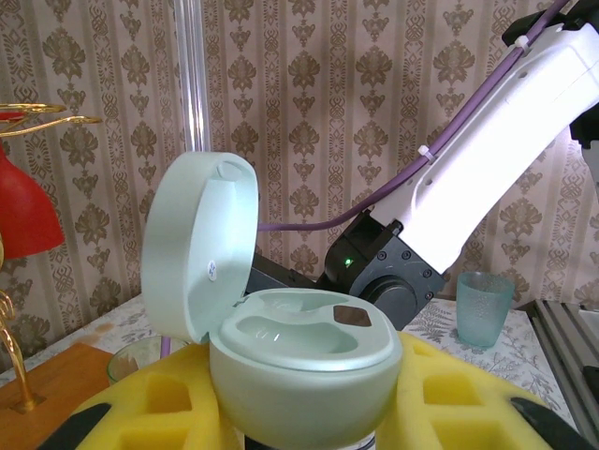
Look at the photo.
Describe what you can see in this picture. Yellow gripper fingers hold an open pale green case in front of a white and black robot arm, with a patterned tabletop, a tinted cup and ornate wallpaper behind.
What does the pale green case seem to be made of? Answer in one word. Plastic
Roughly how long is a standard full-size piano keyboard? A standard 88-key piano keyboard is about 1.2 metres long.
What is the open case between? The open case is between the two yellow fingers of your gripper.
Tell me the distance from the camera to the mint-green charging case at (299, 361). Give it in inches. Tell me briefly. Looks like 2.3 inches.
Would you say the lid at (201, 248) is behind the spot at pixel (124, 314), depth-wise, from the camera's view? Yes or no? no
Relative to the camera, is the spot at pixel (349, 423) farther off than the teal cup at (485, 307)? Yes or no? no
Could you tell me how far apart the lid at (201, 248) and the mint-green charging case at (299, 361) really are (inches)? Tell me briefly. Straight line: 1.2 inches.
